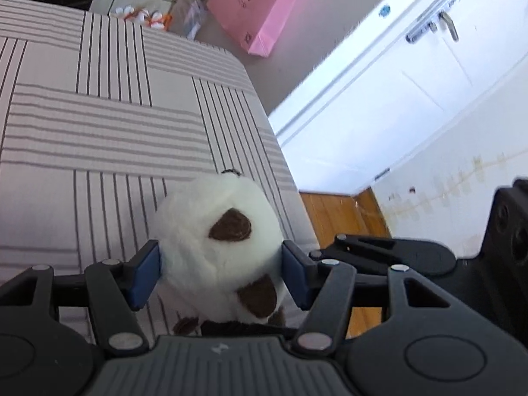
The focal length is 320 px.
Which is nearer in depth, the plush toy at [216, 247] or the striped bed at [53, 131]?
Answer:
the plush toy
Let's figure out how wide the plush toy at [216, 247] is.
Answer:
5 centimetres
